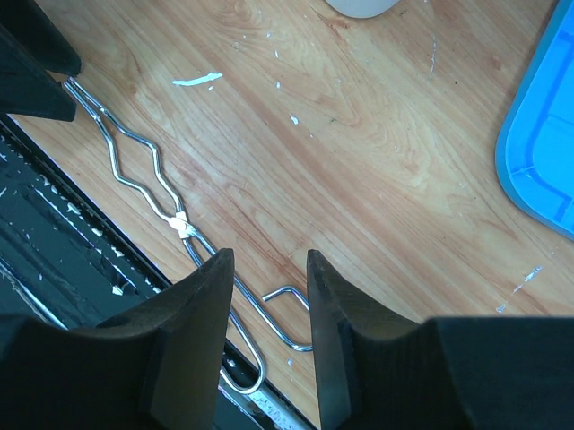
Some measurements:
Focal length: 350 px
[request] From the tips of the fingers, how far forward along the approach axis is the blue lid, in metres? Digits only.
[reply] 0.099
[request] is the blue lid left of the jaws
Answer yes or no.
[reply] no
